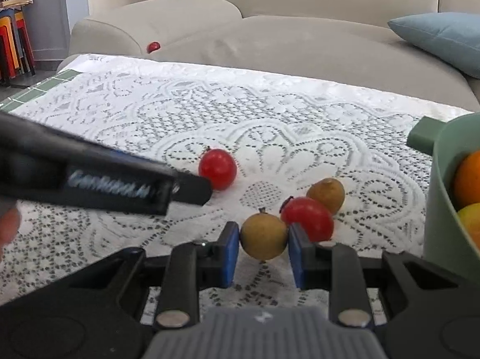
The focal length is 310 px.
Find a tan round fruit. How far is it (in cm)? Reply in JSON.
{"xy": [262, 231], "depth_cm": 13.0}
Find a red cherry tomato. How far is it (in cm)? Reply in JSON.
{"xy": [304, 210], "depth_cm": 18.1}
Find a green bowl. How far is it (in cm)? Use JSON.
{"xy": [455, 252], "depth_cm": 9.3}
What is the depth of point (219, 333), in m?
0.052
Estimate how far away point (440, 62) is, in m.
0.581
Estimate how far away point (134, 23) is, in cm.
73.0
